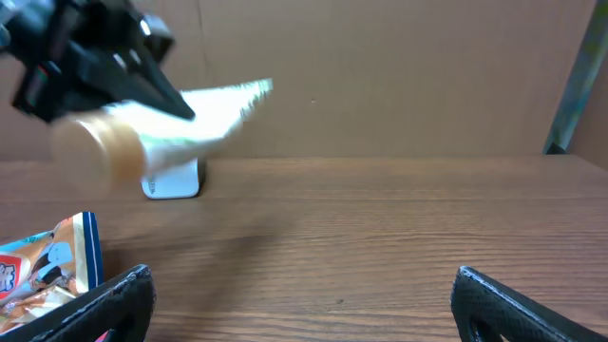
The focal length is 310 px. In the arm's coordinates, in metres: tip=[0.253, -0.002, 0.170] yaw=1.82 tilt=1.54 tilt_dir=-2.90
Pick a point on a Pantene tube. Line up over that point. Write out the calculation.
Pantene tube: pixel (117, 147)
Spot straight below the gripper: below the image
Error right in the image ≈ -0.105 m
Error up in the image ≈ 0.093 m
Image right, in the arm's axes = (cos(yaw), sin(yaw)) = (cos(1.82), sin(1.82)) = (-0.247, 0.969)
Image up, in the arm's axes = (-sin(yaw), cos(yaw)) = (-0.969, -0.247)
Move = error right * image right + error up * image up = -0.105 * (-0.247, 0.969) + 0.093 * (-0.969, -0.247) = (-0.064, -0.125) m
Goal = tip + move = (0.253, -0.002) + (-0.064, -0.125) = (0.189, -0.127) m
Distance to move = sqrt((-0.064)^2 + (-0.125)^2) = 0.140 m
Already lined up (within 0.02 m)? 0.140 >= 0.02, so no
